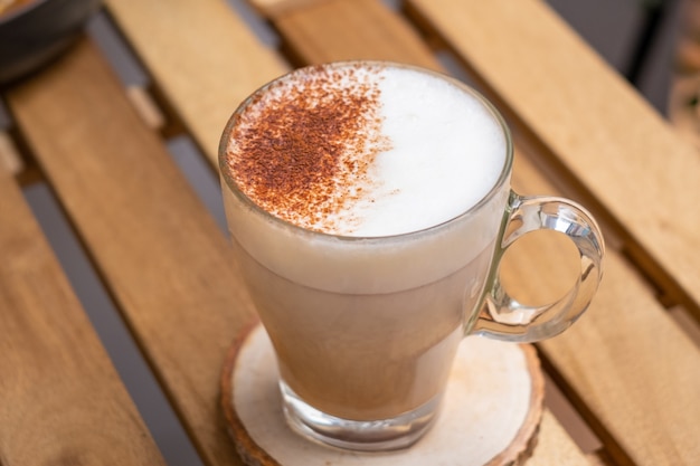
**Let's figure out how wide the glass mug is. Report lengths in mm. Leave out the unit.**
116

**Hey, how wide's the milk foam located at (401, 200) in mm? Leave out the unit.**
80

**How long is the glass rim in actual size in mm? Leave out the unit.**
88

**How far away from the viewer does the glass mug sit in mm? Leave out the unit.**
413

